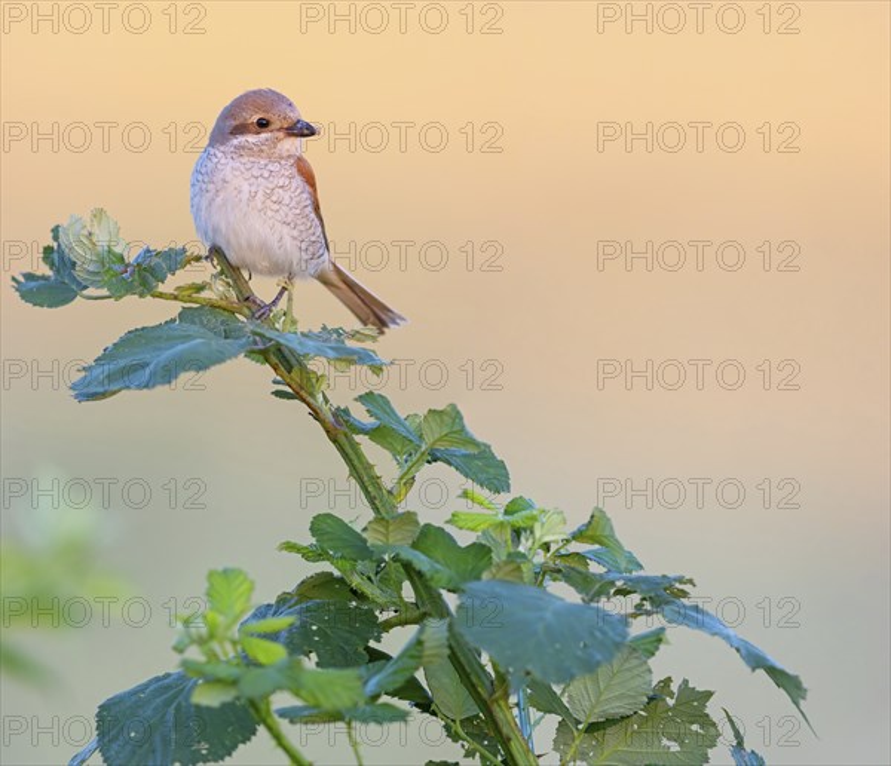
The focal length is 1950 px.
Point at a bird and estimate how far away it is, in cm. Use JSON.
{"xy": [271, 204], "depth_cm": 84.0}
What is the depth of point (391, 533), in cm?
45.3
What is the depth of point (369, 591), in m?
0.470
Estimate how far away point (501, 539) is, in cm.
46.6
